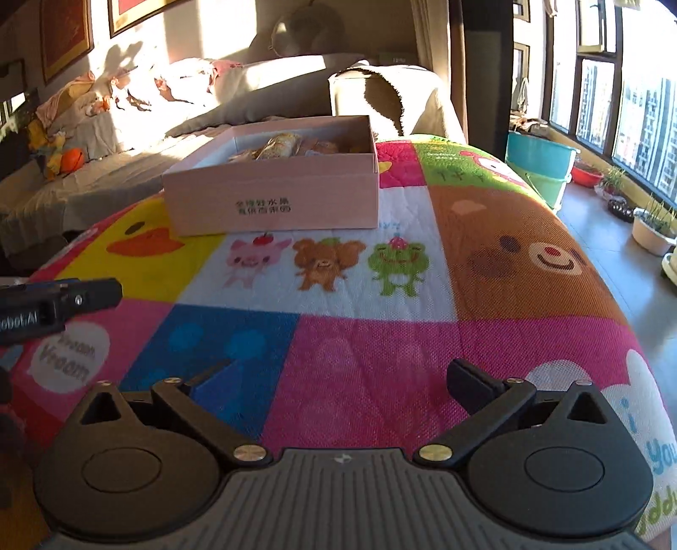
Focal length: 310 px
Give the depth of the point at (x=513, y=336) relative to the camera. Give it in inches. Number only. 6.5
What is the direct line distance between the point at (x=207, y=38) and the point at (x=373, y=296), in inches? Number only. 68.9
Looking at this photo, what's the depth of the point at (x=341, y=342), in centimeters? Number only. 17.6
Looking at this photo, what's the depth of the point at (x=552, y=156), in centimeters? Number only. 99.7
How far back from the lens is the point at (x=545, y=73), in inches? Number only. 95.3
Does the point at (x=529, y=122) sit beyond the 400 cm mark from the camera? no
